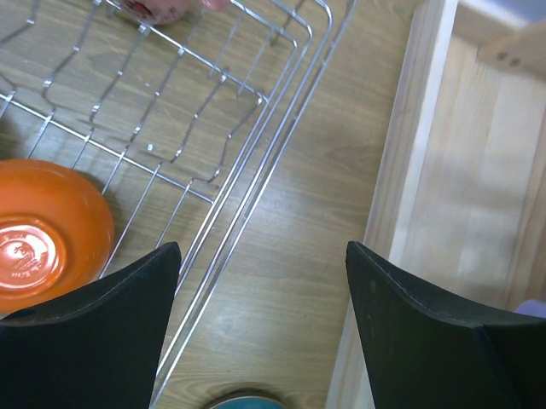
Question: Does moving the rack seen at (177, 115) to the image centre require decreasing its x-coordinate?
A) no
B) yes
Answer: A

Question: Would tapping the rack seen at (177, 115) from the left move it closer to the middle of the image?
A) no
B) yes
Answer: B

